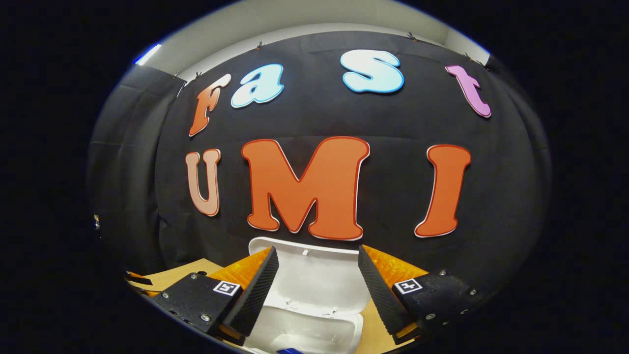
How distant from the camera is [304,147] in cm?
37.8

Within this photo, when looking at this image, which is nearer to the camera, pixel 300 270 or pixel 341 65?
pixel 300 270

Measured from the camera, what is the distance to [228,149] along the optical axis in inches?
17.46

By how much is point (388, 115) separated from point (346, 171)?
7.63 inches

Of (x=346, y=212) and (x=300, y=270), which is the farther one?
(x=346, y=212)

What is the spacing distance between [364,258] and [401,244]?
34.1 cm

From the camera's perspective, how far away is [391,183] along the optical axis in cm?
34.4

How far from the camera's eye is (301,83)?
368mm

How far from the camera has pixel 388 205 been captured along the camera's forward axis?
353 millimetres

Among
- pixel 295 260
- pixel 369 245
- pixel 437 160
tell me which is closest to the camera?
pixel 295 260

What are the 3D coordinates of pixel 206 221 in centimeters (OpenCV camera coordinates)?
(-47.4, 19.7, 54.3)

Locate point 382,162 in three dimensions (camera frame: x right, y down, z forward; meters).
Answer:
(0.156, -0.048, 0.343)

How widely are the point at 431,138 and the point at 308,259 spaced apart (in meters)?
0.397

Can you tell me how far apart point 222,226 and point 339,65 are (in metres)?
0.741

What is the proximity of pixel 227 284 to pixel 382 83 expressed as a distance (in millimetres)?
501

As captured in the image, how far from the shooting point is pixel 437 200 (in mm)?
315

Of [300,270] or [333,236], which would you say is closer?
[300,270]

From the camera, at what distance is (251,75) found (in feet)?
1.367

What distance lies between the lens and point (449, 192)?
299 millimetres

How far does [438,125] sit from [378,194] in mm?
269

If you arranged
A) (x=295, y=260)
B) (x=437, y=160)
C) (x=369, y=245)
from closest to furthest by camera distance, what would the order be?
1. (x=295, y=260)
2. (x=437, y=160)
3. (x=369, y=245)

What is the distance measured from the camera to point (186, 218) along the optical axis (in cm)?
59.5

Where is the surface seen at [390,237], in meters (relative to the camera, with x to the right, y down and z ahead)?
(0.201, 0.173, 0.365)
